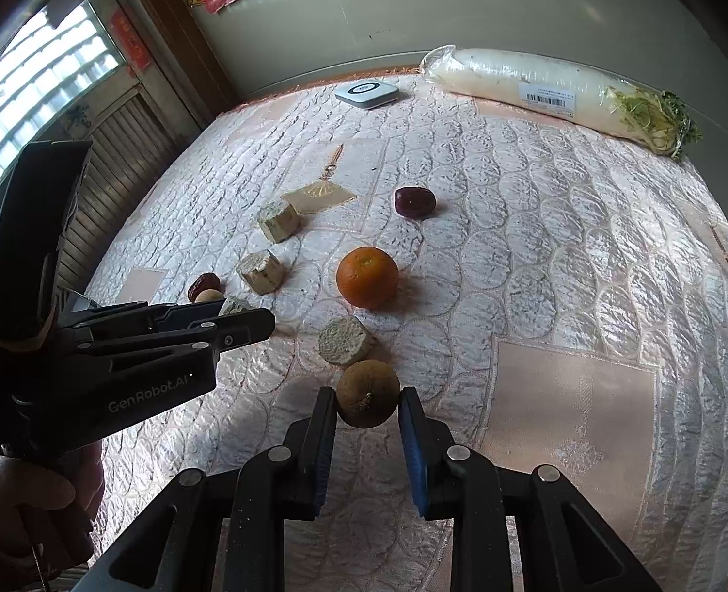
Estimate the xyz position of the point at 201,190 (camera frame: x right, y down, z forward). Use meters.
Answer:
(-0.211, -0.143, 0.334)

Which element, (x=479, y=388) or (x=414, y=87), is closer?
(x=479, y=388)

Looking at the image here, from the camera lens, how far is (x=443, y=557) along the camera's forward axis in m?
0.091

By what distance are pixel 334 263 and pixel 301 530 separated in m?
0.162

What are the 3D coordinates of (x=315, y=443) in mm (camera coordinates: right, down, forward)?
(-15, 44, 81)

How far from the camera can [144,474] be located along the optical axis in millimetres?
148

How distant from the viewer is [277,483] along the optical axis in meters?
0.065

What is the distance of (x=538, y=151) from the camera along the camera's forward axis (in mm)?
210

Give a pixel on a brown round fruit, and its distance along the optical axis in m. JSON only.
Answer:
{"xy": [368, 394], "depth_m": 0.108}

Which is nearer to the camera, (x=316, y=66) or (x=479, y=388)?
(x=479, y=388)

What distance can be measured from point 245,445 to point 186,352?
8.3cm

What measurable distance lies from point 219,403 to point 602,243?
27.1 cm

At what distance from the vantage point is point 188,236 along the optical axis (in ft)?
0.912

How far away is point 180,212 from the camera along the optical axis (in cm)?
32.2

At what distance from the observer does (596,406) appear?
106 millimetres

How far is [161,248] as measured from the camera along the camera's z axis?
0.954 ft

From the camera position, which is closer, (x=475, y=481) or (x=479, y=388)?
(x=475, y=481)
